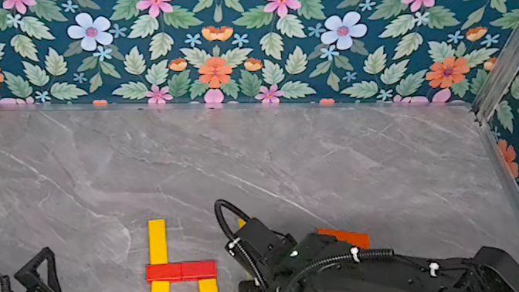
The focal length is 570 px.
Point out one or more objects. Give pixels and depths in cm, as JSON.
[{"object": "red block flat", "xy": [155, 273], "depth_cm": 98.2}, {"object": "yellow block upright of h", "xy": [157, 230], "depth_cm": 102.1}]
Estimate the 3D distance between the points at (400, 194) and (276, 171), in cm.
23.9
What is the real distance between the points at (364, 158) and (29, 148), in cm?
68.1
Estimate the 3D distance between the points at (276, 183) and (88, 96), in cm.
45.2
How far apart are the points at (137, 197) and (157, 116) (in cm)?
21.6
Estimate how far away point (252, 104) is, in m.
1.259
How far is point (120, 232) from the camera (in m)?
1.031
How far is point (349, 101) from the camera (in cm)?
125.7
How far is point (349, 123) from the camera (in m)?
1.216
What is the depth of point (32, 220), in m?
1.050
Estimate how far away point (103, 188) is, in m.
1.095
